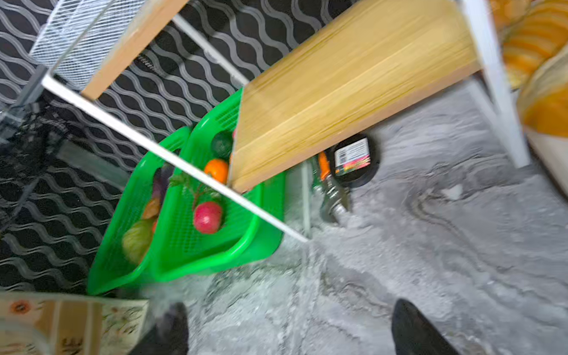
For the spot at (156, 16) versus the spot at (141, 201), the deeper object is the spot at (141, 201).
For the spot at (140, 65) versus the spot at (355, 263), the deeper object is the spot at (140, 65).
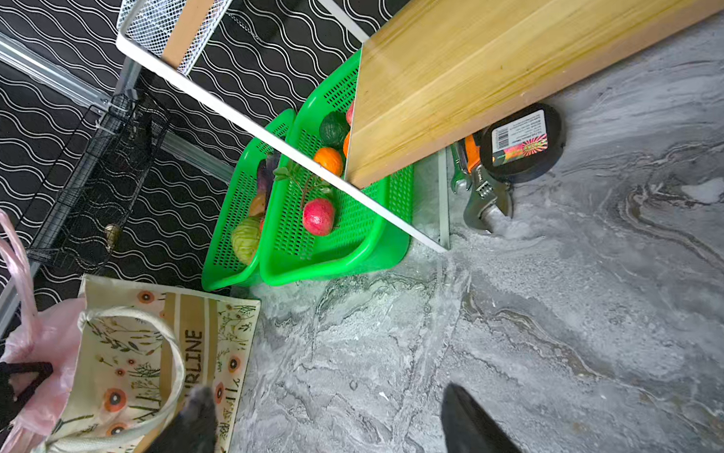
For the spot at (491, 58) versus the spot at (251, 290), the deeper object is the spot at (251, 290).
For the spot at (172, 129) versus the spot at (692, 367), the deeper object is the spot at (172, 129).
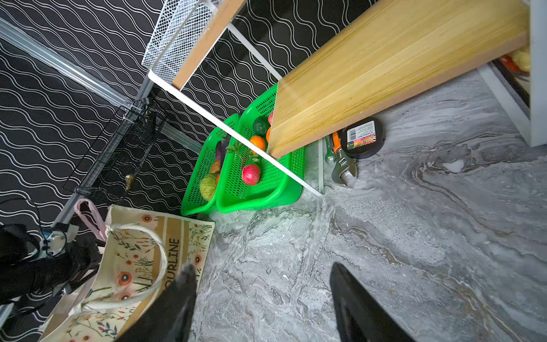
For the spot at (422, 112) versus the spot at (181, 210), the deeper object is the spot at (181, 210).
For the spot at (38, 61) versus the spot at (299, 60), the deeper object is the spot at (38, 61).
